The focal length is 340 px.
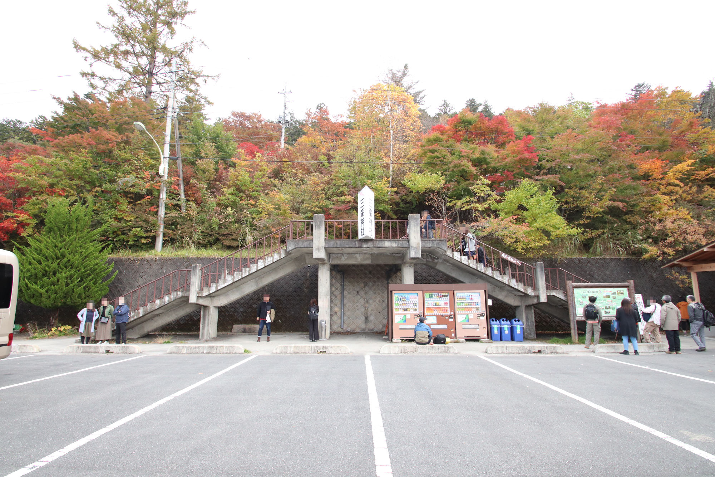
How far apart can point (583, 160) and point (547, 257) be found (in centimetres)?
550

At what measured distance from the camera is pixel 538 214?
16859mm

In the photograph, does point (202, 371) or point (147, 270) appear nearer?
point (202, 371)

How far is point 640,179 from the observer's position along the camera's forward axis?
18.4 meters

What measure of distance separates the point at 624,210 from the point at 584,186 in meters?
2.25

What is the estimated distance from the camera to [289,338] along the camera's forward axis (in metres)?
15.1

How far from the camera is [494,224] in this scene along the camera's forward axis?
16.8 meters

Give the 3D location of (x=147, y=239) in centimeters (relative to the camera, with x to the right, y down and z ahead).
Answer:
(-1216, 8, 1981)

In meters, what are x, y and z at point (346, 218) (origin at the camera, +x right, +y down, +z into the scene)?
(-0.63, -1.13, 19.67)

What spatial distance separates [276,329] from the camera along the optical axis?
685 inches

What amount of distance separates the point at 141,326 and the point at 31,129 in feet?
50.0

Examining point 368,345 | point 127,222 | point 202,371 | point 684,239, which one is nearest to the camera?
point 202,371

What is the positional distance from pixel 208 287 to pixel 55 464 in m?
11.9

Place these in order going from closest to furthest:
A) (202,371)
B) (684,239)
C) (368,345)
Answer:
(202,371)
(368,345)
(684,239)

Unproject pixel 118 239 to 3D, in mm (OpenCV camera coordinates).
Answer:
(-13922, 42, 19969)

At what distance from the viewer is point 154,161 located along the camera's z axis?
21141mm

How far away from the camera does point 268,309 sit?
13719 mm

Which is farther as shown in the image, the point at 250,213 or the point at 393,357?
the point at 250,213

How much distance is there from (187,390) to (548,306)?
1536cm

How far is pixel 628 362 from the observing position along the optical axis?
917 cm

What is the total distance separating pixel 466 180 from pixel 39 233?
2401 cm

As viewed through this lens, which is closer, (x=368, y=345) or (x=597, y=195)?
(x=368, y=345)

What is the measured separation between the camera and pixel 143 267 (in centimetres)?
1795
